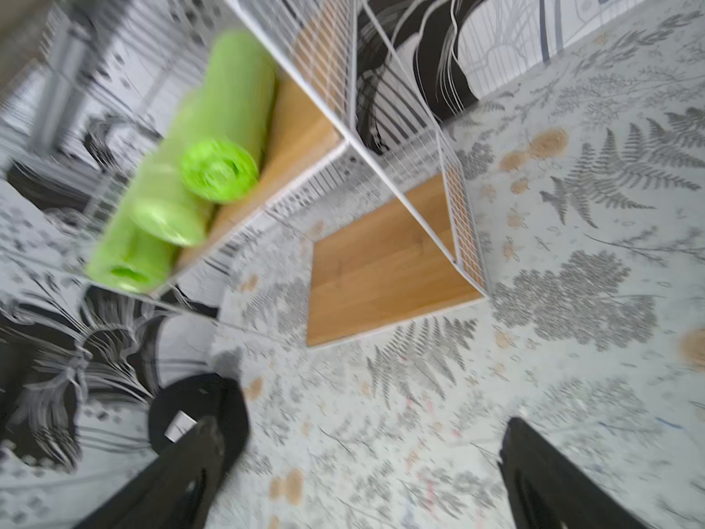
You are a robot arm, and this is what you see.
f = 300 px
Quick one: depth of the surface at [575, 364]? The camera is 10.0 inches from the surface at [575, 364].
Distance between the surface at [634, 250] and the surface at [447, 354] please That's roughly 7.6 inches.
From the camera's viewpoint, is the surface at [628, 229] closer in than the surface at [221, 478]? Yes.
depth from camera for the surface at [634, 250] Estimated at 10.0 inches.
